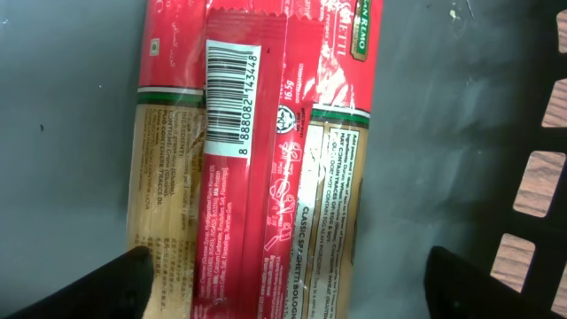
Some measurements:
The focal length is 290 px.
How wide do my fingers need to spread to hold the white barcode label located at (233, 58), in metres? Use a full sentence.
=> Edge to edge, the white barcode label located at (233, 58) spans 0.015 m.
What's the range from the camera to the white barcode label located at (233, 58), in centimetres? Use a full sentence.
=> Measured from the camera, the white barcode label located at (233, 58) is 8.4 cm away.
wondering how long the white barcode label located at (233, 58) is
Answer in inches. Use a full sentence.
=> The overall length of the white barcode label located at (233, 58) works out to 1.3 in.
